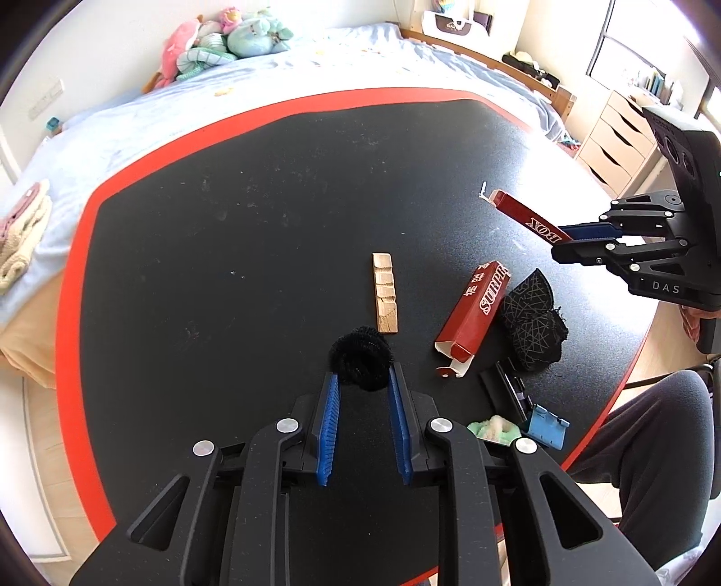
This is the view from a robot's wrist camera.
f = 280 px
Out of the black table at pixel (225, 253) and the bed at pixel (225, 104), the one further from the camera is the bed.
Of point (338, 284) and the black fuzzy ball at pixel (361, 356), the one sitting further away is point (338, 284).
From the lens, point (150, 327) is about 15.6 cm away.
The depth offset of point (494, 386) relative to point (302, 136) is -11.9 cm.
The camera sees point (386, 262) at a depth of 18.8 cm.
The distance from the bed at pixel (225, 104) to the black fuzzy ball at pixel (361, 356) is 66.9 cm.
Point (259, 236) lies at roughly 19.5 cm from the camera.
